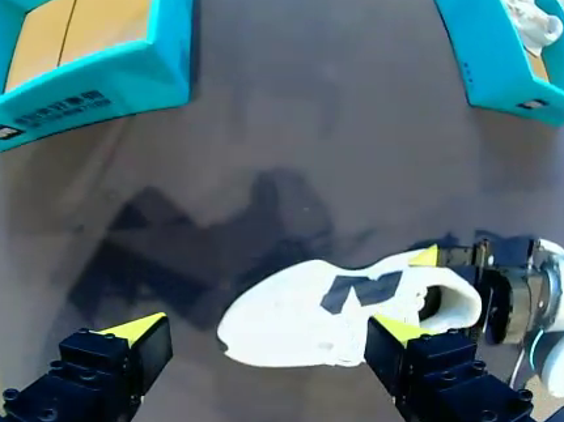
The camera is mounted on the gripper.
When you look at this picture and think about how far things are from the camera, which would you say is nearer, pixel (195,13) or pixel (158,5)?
Pixel (158,5) is in front.

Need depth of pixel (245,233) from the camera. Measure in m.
Depth: 0.315 m.

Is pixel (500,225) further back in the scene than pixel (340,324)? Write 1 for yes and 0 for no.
1

